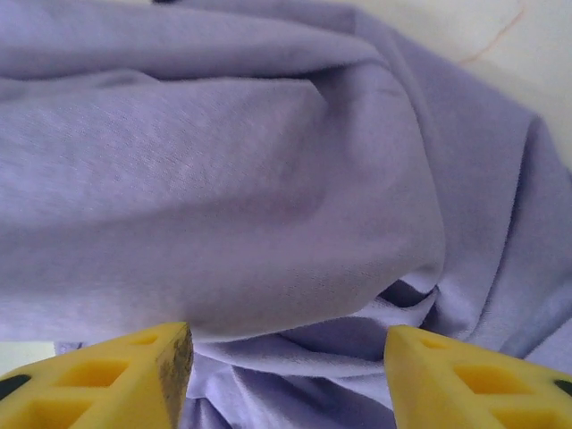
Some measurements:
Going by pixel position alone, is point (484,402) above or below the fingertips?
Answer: Below.
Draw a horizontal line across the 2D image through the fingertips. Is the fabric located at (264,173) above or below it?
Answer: Above.
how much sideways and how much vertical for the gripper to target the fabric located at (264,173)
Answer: 8 mm to the left, then 32 mm up.
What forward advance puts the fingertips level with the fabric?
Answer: 41 mm.
